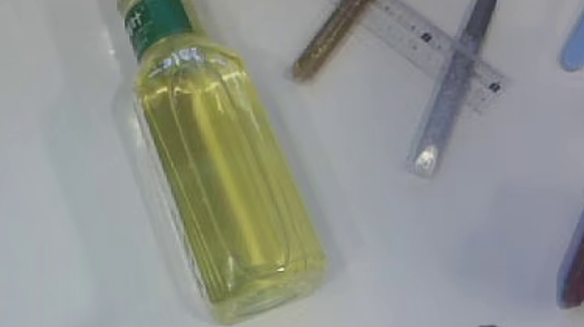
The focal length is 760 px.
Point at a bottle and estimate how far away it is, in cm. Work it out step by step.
Location: (242, 221)
Edges: (157, 151), (263, 107)
Span in the image = √((263 − 157)² + (151 − 107)²) = 115 px
Real span ≈ 5.8 cm
Depth = focal length × real span / span in the image = 760 × 5.8 / 115 = 38.3 cm
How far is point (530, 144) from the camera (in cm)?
44.5
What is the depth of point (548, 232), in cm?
42.5
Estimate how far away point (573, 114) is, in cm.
45.4
